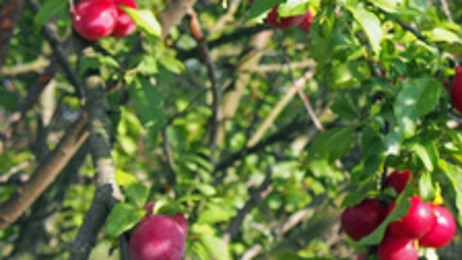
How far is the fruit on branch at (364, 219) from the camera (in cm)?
77.1
